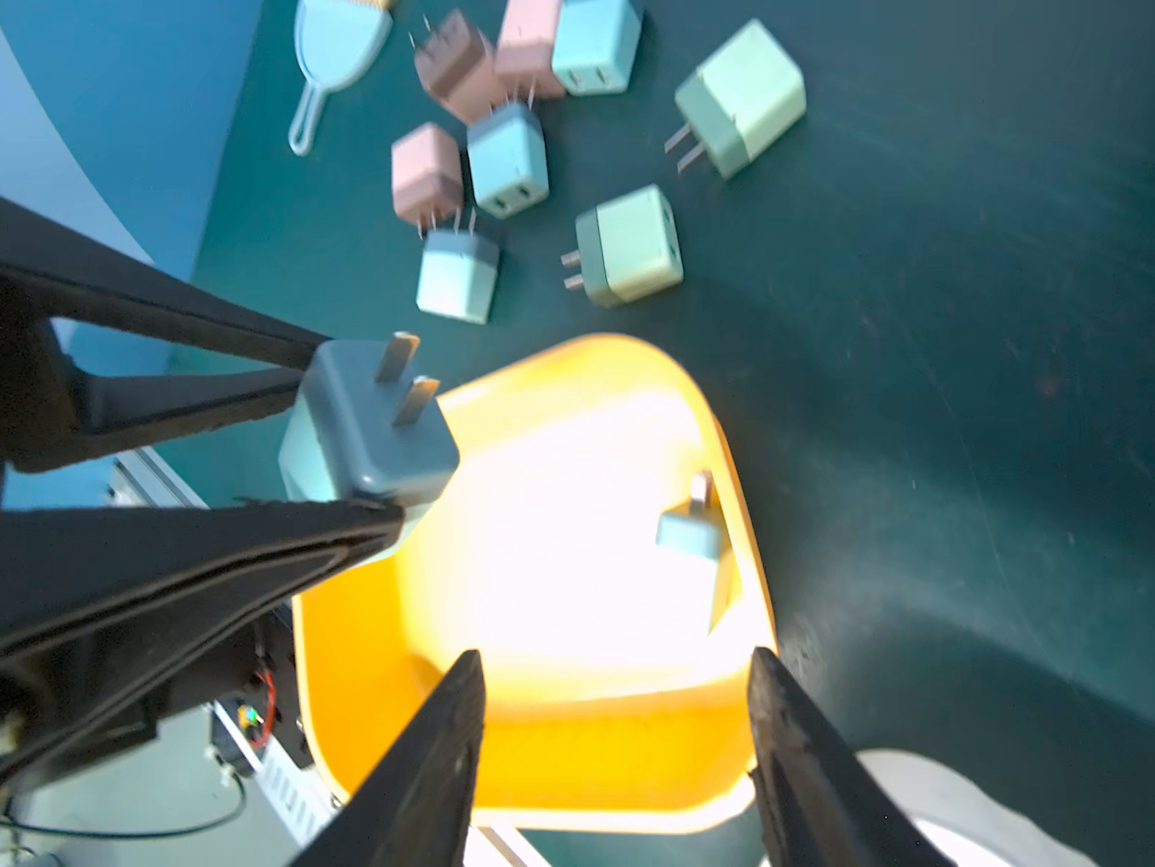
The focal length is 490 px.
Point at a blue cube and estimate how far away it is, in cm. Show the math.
Pixel: (587, 43)
Opposite edges: (554, 47), (636, 47)
Size in pixels = 636 - 554 = 82 px
True size ≈ 4.4 cm
Distance = focal length × true size / size in pixels = 490 × 4.4 / 82 = 26.3 cm
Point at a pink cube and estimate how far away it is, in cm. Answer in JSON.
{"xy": [525, 74], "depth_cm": 27.8}
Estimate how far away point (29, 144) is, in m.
0.397
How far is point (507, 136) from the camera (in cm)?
27.4
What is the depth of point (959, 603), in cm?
18.4
